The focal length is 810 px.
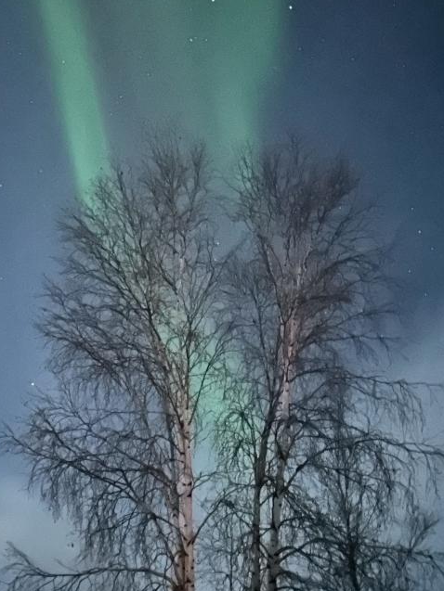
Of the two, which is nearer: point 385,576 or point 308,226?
point 385,576

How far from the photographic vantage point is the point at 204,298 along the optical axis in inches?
455

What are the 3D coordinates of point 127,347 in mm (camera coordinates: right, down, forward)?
(-1299, 716, 11003)

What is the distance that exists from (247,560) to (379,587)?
162 centimetres

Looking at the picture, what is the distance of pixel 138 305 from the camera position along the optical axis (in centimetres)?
1123

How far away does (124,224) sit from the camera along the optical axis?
11595 millimetres

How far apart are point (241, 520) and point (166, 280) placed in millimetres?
3514

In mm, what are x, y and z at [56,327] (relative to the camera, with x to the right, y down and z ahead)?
(-2275, 443, 10890)

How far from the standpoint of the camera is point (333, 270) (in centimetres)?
1149

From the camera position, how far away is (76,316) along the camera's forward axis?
1097 centimetres

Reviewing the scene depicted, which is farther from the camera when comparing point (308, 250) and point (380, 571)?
point (308, 250)

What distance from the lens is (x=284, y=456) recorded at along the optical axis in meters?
10.5

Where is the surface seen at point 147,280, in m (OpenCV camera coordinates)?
(-1.07, -0.21, 11.42)

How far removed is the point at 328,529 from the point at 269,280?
3527 millimetres

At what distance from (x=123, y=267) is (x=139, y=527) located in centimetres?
363

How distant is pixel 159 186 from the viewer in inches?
472

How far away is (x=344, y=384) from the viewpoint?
35.5 feet

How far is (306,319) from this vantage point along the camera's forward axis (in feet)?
37.3

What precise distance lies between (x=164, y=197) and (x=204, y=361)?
253cm

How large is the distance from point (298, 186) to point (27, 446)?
5313 mm
